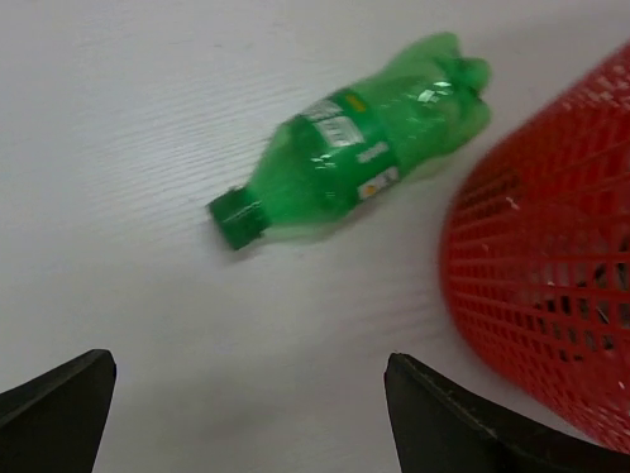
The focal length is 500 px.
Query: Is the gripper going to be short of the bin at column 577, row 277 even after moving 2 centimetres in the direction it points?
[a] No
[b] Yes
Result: b
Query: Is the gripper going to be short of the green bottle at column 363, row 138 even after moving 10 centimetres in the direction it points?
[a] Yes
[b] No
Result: a
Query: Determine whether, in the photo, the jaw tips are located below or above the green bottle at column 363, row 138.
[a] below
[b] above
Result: a
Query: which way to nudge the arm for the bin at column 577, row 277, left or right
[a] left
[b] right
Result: b
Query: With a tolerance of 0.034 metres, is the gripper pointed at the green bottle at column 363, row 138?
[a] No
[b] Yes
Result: a
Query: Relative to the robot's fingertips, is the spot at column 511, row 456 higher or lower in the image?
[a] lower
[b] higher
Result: a
